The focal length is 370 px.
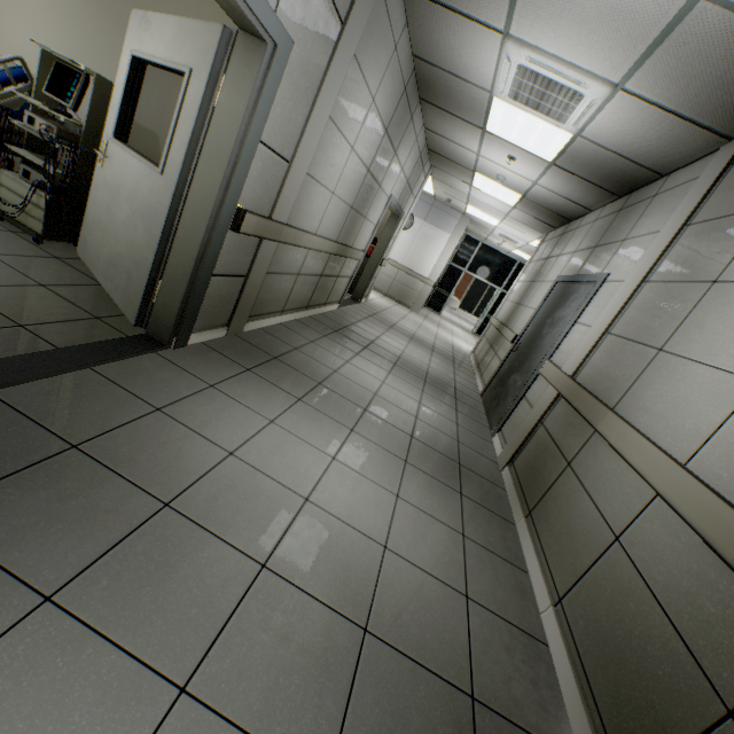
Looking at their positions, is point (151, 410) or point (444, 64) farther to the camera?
point (444, 64)

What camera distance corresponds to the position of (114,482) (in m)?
1.58

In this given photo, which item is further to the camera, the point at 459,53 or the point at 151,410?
the point at 459,53

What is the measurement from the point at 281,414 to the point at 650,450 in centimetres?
226

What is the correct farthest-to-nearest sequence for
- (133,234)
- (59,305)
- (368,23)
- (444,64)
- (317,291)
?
(317,291) > (444,64) > (368,23) > (133,234) > (59,305)

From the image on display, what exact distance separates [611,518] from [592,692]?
802 millimetres

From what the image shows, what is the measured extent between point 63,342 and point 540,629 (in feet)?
10.6

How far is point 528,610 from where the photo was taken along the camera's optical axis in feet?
6.86

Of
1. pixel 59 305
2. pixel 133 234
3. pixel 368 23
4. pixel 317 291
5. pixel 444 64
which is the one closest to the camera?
pixel 59 305

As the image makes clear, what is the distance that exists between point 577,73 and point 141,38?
3.40 meters

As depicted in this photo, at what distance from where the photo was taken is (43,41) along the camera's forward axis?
365 cm

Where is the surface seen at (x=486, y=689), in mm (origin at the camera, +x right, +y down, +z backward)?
(505, 1360, -1546)

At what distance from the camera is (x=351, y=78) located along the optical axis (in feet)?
10.4

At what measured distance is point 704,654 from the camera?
1.28 meters

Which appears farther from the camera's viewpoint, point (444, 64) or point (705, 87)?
point (444, 64)

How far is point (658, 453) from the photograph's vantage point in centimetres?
188

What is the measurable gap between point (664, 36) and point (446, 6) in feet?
5.56

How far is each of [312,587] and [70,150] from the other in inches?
153

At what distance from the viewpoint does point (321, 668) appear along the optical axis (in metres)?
1.32

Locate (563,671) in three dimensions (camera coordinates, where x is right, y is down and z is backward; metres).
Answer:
(0.94, 1.46, -1.76)

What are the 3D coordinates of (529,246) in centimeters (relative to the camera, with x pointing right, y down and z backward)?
(472, -352, -1068)

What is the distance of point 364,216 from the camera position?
5.51m

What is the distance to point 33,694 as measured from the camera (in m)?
0.95
